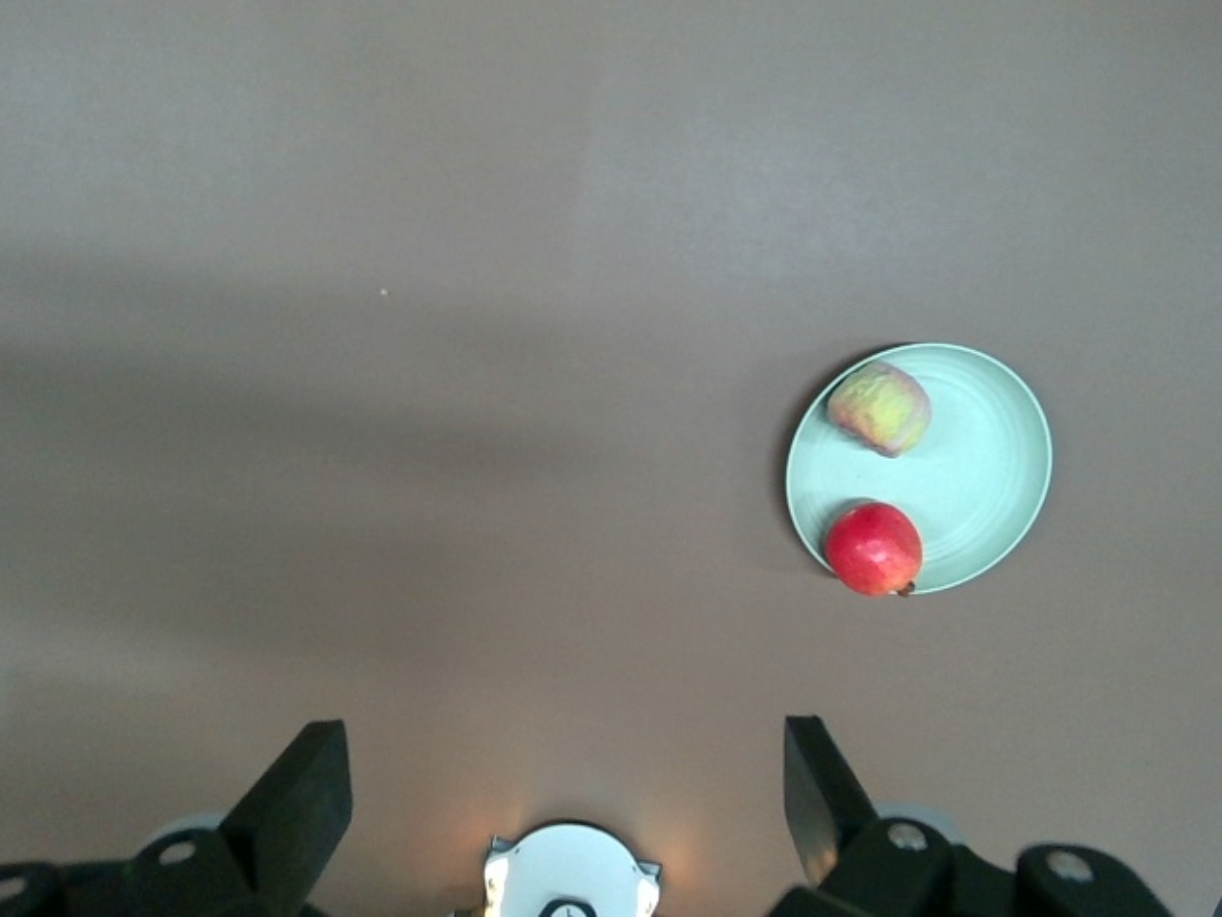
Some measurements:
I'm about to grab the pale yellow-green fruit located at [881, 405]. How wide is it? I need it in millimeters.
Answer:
73 mm
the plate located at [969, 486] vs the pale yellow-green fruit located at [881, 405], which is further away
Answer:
The plate
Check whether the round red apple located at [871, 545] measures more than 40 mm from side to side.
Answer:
Yes
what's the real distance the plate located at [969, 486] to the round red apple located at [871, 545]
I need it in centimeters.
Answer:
11.9 cm
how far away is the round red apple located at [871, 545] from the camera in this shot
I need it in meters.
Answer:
0.608 m
